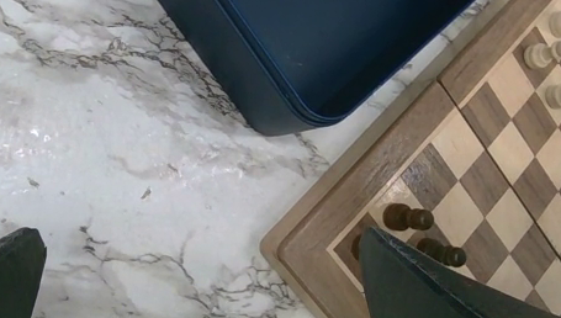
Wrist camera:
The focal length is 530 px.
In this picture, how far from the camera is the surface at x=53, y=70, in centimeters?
25.3 centimeters

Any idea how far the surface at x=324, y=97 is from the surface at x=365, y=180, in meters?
0.055 meters

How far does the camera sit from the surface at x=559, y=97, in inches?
14.2 inches

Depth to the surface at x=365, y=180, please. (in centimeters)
30.1 centimeters

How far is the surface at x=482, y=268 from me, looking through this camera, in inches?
13.2 inches

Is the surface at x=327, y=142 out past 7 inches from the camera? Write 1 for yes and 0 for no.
1

